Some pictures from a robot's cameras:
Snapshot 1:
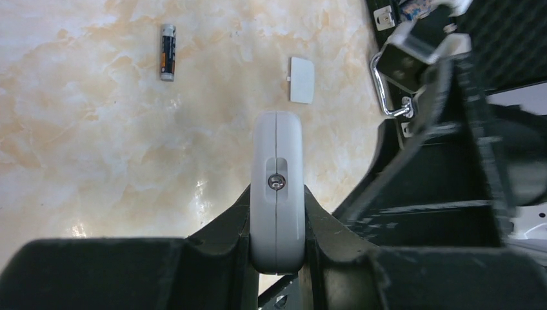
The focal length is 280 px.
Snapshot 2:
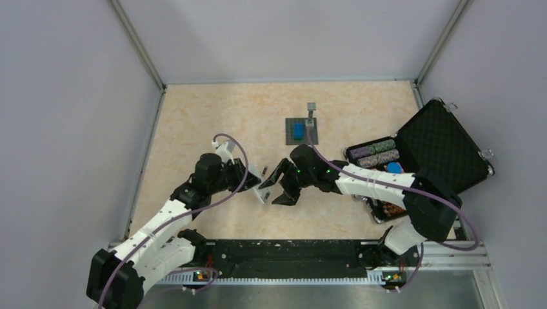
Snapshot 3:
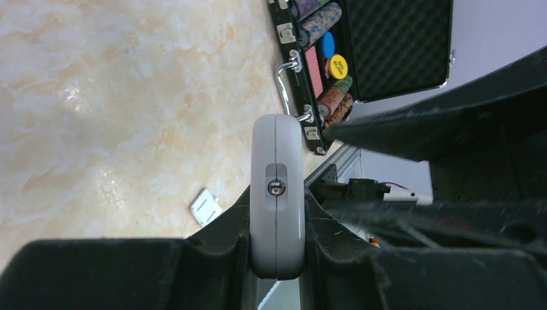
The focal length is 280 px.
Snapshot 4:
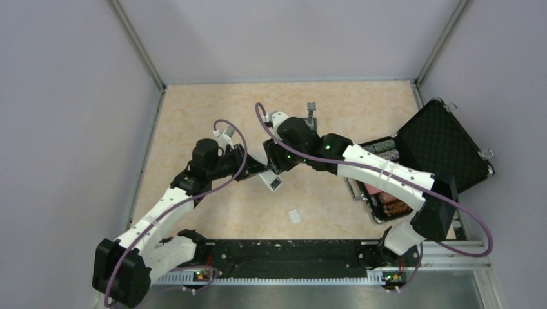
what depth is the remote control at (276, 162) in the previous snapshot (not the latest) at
around 86 mm
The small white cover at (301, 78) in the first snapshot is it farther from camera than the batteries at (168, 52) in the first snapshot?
yes
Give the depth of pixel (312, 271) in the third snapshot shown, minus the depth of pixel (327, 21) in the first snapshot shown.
-264 mm
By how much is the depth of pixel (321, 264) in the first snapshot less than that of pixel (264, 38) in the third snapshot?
343 mm
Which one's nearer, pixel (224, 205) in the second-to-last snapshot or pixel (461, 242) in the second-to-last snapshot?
pixel (461, 242) in the second-to-last snapshot
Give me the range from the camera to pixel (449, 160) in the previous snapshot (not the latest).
around 170 mm
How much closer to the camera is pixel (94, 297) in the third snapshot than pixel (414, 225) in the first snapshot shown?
107 mm
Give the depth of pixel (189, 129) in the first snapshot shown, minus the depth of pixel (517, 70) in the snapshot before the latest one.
110 mm
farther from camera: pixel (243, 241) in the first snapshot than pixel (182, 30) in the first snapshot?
no
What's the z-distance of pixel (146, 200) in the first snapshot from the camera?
around 217 mm
